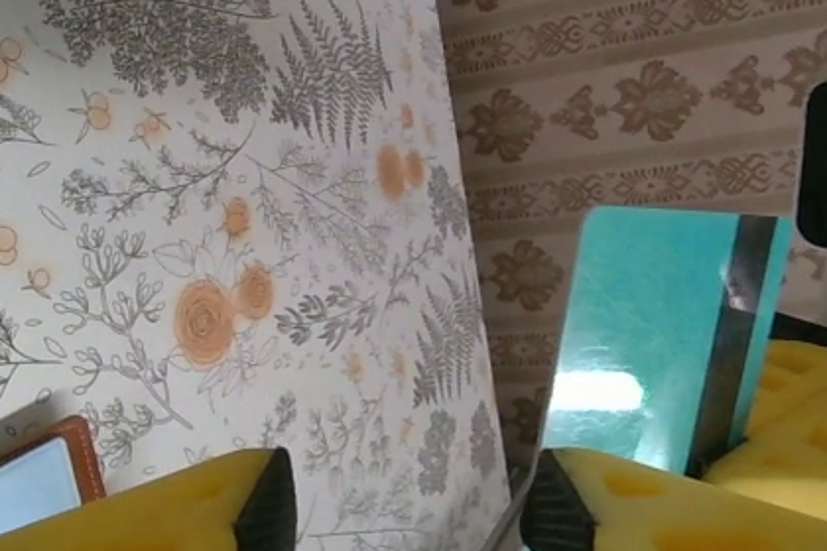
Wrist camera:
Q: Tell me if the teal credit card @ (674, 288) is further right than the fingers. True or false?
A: True
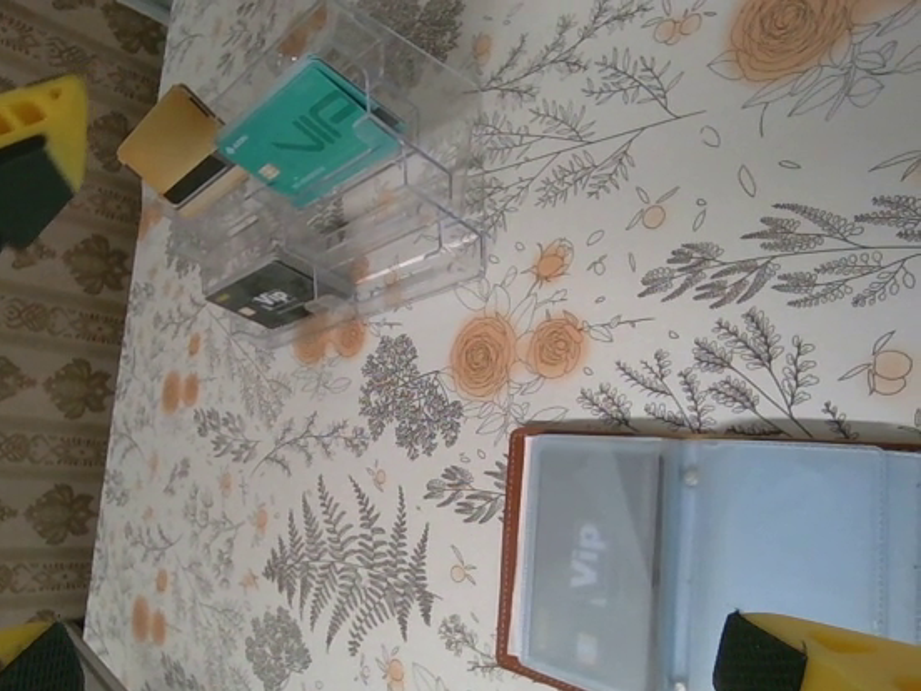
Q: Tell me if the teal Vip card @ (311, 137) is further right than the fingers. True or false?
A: False
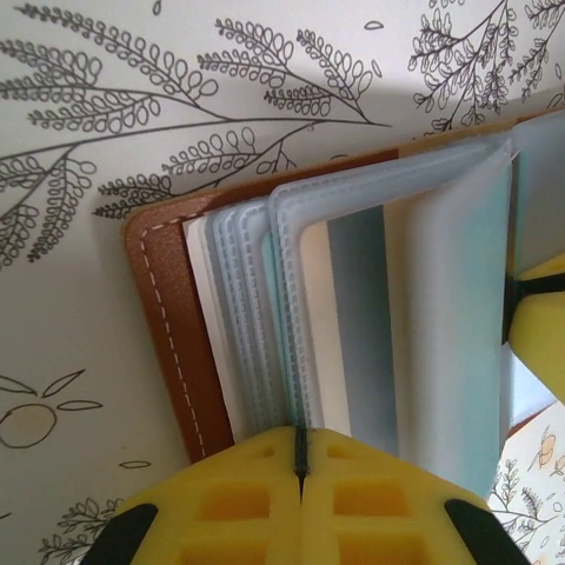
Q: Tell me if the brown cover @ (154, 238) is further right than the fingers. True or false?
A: False
